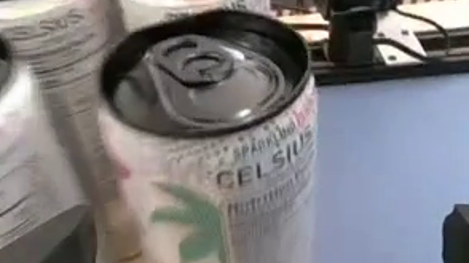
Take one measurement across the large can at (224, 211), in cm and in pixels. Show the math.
Physical span: about 5.5 cm
Edges: (134, 211), (313, 211)
Apparent span = 313 - 134 = 179 px
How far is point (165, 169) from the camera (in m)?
0.132
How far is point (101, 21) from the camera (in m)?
0.196
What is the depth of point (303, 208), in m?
0.160
